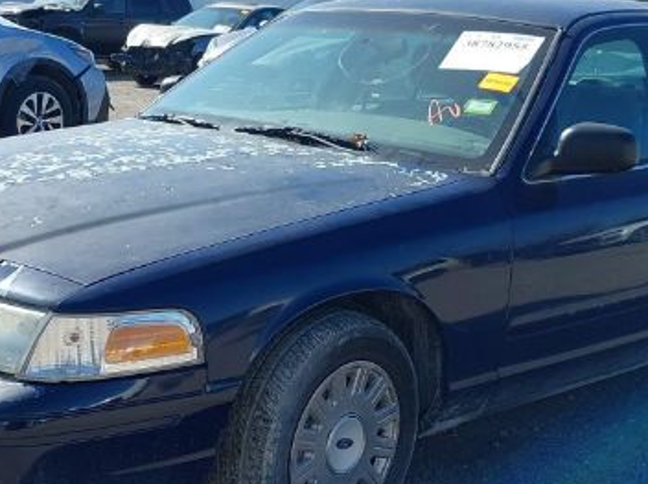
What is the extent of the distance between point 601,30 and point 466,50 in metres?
0.54

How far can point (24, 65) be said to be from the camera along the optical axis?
34.5ft

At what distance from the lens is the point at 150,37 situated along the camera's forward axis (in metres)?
19.5

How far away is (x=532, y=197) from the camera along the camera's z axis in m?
4.23

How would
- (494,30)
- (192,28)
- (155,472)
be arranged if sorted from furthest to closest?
(192,28) > (494,30) > (155,472)

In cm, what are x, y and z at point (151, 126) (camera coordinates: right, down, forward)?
(-66, -45, 479)

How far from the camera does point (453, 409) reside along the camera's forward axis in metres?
4.11

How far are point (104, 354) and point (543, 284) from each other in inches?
67.8

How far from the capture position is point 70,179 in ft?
12.8

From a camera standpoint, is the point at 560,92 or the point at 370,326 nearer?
the point at 370,326

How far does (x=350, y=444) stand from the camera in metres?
3.73

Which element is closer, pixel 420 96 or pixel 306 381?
pixel 306 381

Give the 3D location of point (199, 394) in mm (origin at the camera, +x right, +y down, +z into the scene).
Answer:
(-326, 401, 3267)

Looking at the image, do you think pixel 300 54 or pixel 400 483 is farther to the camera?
pixel 300 54

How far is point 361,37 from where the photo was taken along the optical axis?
4947mm

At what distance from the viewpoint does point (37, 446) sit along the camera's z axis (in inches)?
120

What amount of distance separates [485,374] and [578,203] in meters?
0.71

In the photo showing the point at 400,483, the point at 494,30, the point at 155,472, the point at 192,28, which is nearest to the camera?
the point at 155,472

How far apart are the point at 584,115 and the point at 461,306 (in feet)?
3.37

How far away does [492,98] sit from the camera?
4.46 metres

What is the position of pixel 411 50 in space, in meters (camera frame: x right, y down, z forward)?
(0.33, -0.72, 4.77)

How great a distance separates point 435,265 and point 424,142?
2.19 feet

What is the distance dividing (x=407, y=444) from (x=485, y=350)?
0.43 meters
